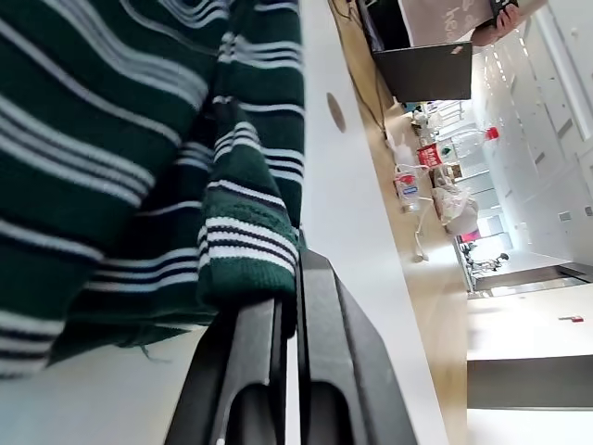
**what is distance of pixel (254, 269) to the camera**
The depth is 2.8 in.

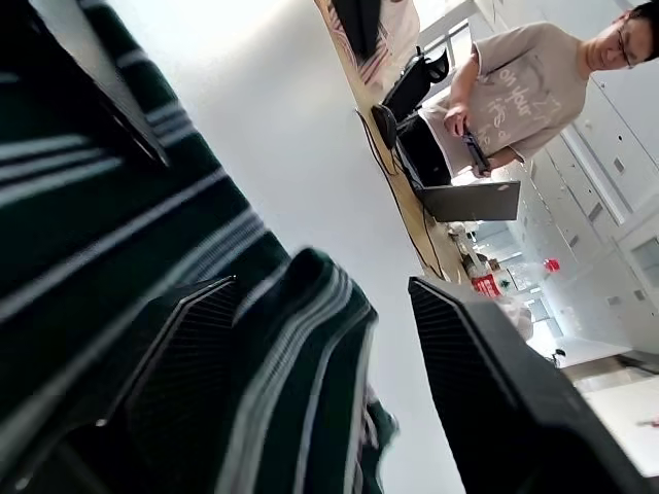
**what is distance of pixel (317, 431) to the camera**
The depth is 4.3 in.

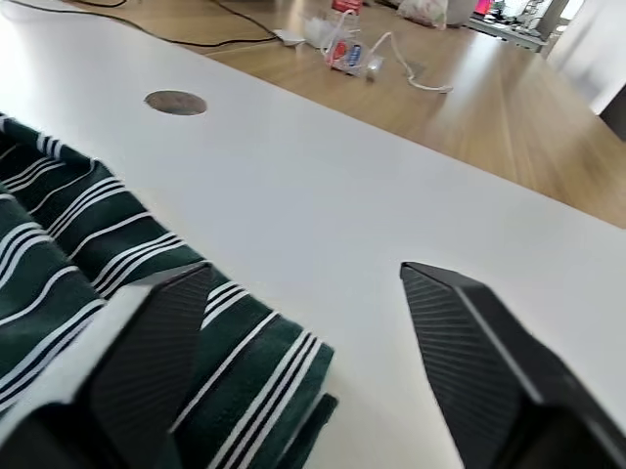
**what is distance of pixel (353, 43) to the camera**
The depth is 16.5 in.

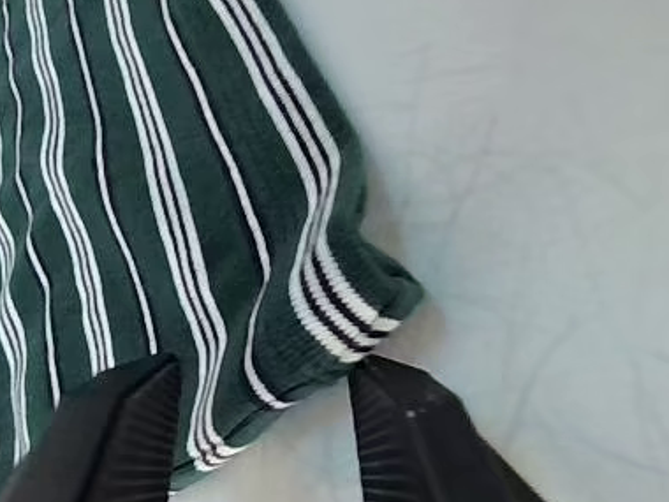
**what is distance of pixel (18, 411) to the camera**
The depth is 6.2 in.

